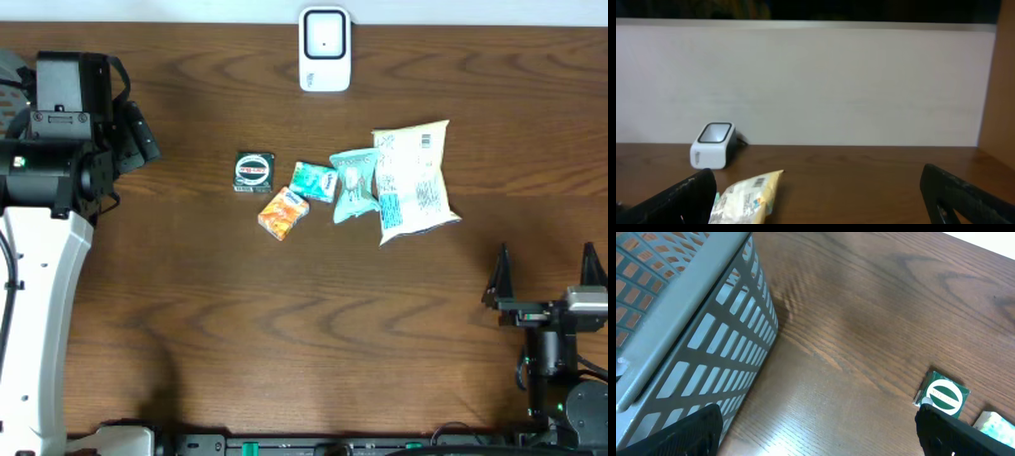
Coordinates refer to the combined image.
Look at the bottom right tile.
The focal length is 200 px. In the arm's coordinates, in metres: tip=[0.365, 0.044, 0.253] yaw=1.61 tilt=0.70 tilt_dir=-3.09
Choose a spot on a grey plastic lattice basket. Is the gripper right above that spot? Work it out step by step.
Grey plastic lattice basket: pixel (709, 338)
Spot straight below the gripper: (818, 400)
Offset right in the picture ≈ -0.080 m
Offset up in the picture ≈ 0.050 m
Picture right, in the arm's axes = (cos(yaw), sin(yaw)) = (cos(1.61), sin(1.61)) = (-0.039, 0.999)
Picture up, in the arm's axes = (-sin(yaw), cos(yaw)) = (-0.999, -0.039)
Move = offset right * picture right + offset up * picture up = -0.080 * (-0.039, 0.999) + 0.050 * (-0.999, -0.039) = (-0.047, -0.082) m
Goal = tip + move = (0.365, 0.044) + (-0.047, -0.082) = (0.318, -0.038) m
Distance to move = sqrt((-0.047)^2 + (-0.082)^2) = 0.095 m
Lined up (within 0.02 m)? 0.095 >= 0.02, so no
